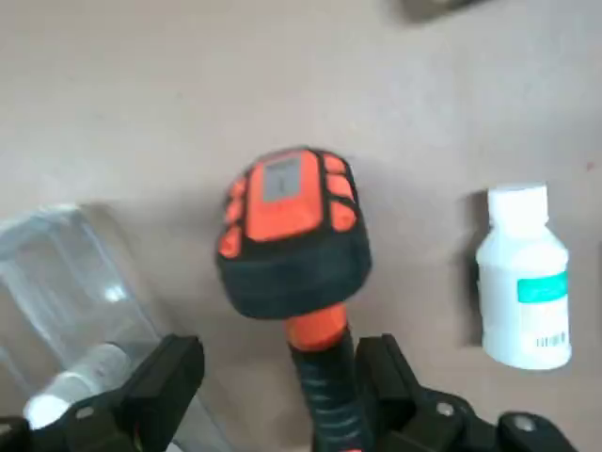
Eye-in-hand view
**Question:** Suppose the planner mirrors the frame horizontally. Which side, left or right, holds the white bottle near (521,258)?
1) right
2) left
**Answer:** 2

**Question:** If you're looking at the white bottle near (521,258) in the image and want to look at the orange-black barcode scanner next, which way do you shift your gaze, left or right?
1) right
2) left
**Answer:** 2

